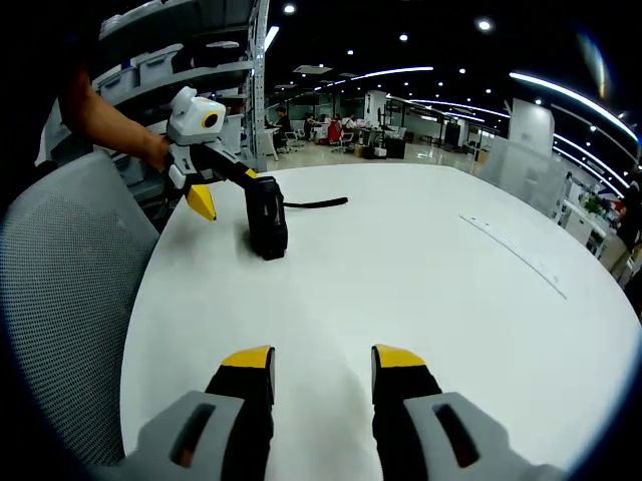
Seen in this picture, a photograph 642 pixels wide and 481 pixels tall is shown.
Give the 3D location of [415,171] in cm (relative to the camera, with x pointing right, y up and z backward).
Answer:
(32.0, 26.8, -67.0)

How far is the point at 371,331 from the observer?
173 mm

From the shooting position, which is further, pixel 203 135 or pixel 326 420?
pixel 203 135

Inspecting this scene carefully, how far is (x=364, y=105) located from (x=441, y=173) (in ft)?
19.540

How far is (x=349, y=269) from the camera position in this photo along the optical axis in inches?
9.54

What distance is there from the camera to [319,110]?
5.408 meters

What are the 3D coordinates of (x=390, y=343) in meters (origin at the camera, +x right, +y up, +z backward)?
(0.056, -0.082, -0.163)

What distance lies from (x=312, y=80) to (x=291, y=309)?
687.5cm

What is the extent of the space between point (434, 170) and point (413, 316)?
752 millimetres

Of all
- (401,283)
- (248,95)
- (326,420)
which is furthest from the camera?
(248,95)

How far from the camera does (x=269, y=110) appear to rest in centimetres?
508.3

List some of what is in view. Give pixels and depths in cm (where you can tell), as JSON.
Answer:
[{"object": "tape measure", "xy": [266, 216], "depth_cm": 23.9}, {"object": "mesh chair", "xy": [60, 302]}]

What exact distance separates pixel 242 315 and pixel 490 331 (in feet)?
0.829

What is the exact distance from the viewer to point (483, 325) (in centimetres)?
16.7

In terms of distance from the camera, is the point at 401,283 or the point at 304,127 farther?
the point at 304,127

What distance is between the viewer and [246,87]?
3.635 ft

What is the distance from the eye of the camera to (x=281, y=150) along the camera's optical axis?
4.534 m

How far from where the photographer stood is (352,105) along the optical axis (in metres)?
5.332
